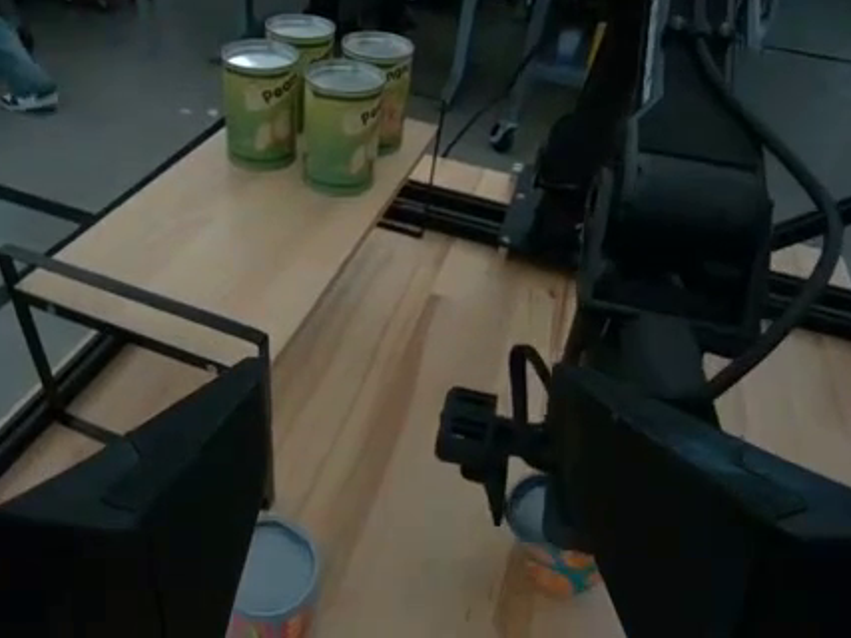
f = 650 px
**Question:** width of the green can seen at (345,80)? Measure in mm.
**Answer:** approximately 60 mm

**Question:** Length of the green can seen at (345,80)? Measure in mm.
**Answer:** approximately 112 mm

**Question:** How far is the yellow-green can seen at (305,30) to the green can seen at (345,80)? Measure in mm.
**Answer:** approximately 115 mm

